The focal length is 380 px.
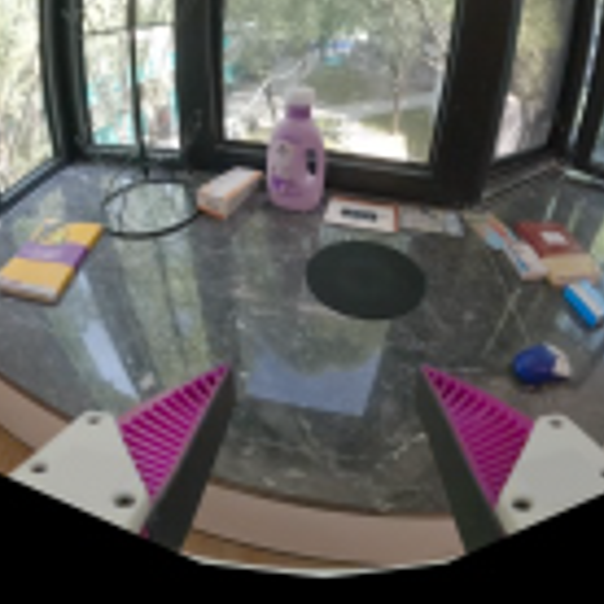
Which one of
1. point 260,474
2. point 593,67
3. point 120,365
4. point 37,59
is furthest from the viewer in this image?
point 593,67

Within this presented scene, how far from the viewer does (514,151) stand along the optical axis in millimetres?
1012

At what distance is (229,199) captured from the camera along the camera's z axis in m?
0.789

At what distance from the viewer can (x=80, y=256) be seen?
2.203ft

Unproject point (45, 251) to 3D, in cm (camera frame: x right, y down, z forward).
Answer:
(-53.8, -7.7, 66.5)

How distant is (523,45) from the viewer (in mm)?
727

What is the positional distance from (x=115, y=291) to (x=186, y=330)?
171 millimetres

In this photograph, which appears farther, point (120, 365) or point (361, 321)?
point (361, 321)

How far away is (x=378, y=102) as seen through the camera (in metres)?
0.780

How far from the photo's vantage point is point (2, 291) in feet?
1.951

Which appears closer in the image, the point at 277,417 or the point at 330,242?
the point at 277,417

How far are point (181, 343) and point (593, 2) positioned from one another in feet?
5.219

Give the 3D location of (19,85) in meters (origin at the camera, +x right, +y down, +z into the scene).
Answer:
(-0.814, -0.543, 0.708)

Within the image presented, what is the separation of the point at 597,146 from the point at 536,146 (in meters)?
0.286

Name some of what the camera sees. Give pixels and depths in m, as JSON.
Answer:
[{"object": "flat white box", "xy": [361, 212], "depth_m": 0.852}, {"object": "pink bottle", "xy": [295, 151], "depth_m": 0.748}, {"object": "dark stone-patterned table", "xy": [251, 334], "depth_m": 0.584}]

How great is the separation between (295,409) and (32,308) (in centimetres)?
50.5

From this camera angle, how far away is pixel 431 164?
32.43 inches

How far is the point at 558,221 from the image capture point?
2.868 ft
